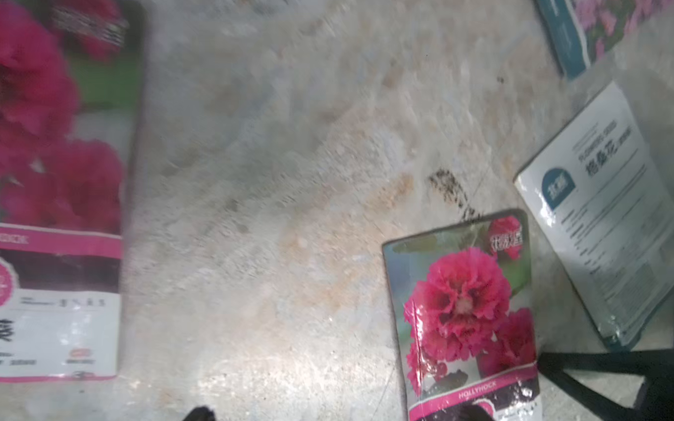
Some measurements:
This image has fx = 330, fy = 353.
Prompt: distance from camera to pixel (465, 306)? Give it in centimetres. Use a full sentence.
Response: The range from the camera to pixel (465, 306) is 22.5 centimetres.

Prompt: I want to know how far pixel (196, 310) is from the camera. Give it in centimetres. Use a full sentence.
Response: The scene depth at pixel (196, 310) is 18.0 centimetres.

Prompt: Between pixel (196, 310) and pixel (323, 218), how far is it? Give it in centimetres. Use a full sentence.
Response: As the crow flies, pixel (323, 218) to pixel (196, 310) is 8.5 centimetres.

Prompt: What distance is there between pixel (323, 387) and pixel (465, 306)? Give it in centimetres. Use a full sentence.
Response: The Euclidean distance from pixel (323, 387) to pixel (465, 306) measures 10.7 centimetres.

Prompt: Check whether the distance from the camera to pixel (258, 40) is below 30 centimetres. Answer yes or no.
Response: yes

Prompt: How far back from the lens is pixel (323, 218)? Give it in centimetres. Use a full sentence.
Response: The range from the camera to pixel (323, 218) is 19.7 centimetres.

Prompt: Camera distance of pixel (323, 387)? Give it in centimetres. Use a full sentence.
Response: In this image, the depth of pixel (323, 387) is roughly 20.2 centimetres.

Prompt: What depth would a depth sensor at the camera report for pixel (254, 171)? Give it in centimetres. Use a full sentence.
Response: Seen from the camera, pixel (254, 171) lies at a depth of 18.6 centimetres.

